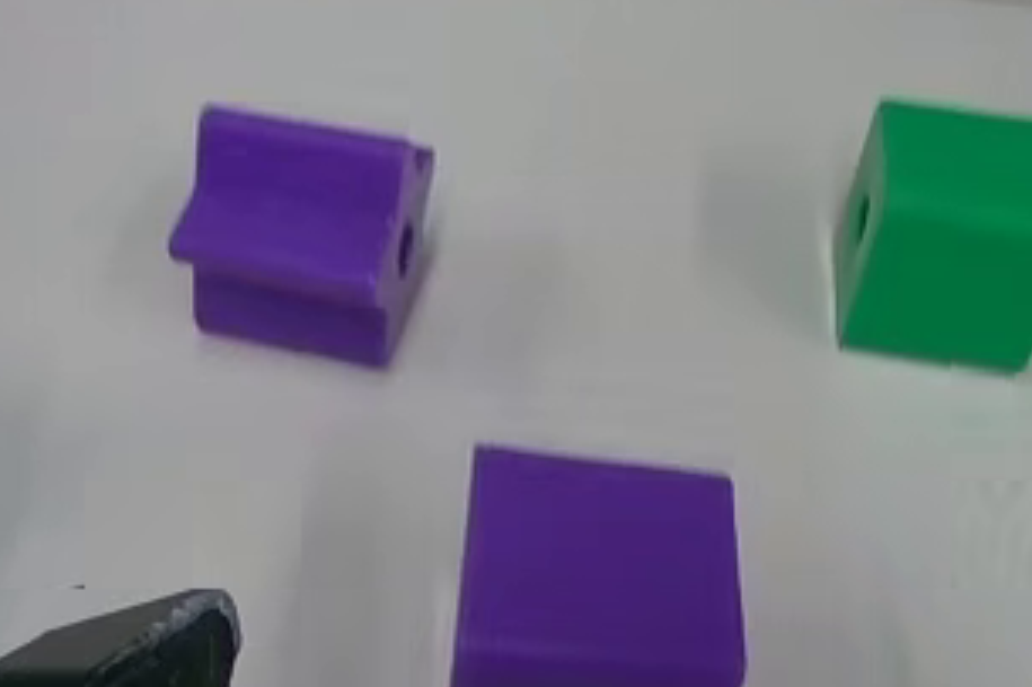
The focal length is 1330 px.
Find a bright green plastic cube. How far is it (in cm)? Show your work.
Location: (966, 221)
Endpoints: (943, 362), (980, 114)
Span in the image = sqrt((980 - 943)^2 + (362 - 114)^2) = 251 px
Real span ≈ 3.7 cm
Distance = focal length * real span / span in the image = 1330 * 3.7 / 251 = 19.6 cm
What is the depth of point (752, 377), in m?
0.20
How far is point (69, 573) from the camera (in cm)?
16.6
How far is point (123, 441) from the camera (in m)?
0.18
